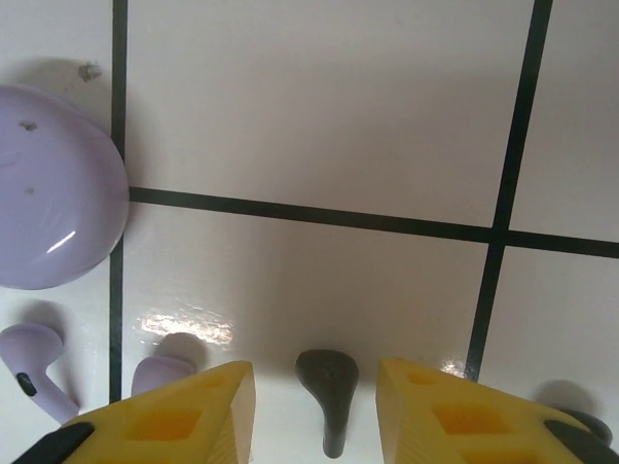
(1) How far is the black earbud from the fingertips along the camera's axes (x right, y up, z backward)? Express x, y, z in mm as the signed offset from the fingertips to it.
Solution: (4, -6, -13)
